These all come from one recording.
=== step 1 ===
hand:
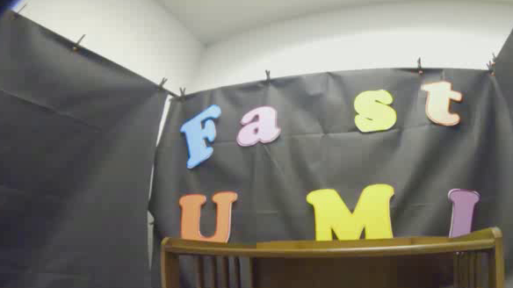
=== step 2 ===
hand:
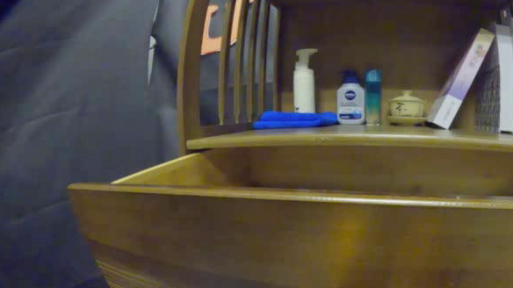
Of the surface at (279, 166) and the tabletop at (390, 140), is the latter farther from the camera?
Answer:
Nope
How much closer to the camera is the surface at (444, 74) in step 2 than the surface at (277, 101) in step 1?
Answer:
0.89 m
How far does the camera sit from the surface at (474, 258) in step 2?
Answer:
0.09 m
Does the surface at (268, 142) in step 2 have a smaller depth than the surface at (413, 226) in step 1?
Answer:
Yep
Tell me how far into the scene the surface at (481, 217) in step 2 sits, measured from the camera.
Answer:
0.09 m
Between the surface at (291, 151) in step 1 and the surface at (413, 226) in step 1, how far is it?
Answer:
0.62 m
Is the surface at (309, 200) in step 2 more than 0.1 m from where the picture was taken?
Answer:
Yep
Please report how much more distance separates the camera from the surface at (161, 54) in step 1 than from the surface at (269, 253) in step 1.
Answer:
1.90 m
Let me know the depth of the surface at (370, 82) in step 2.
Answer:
0.57 m
